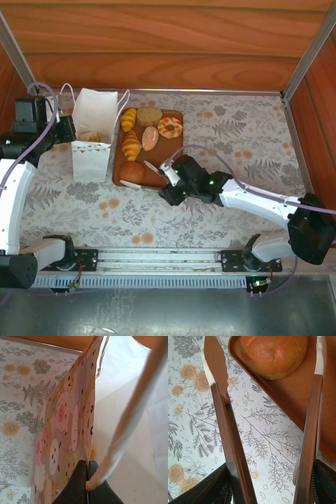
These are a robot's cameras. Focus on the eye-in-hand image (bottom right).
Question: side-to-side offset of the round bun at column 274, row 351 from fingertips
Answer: 4 mm right, more or less.

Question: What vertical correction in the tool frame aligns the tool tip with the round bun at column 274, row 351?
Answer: Estimate: 73 mm up.

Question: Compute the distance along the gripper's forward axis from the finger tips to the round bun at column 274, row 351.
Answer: About 119 mm, forward only.

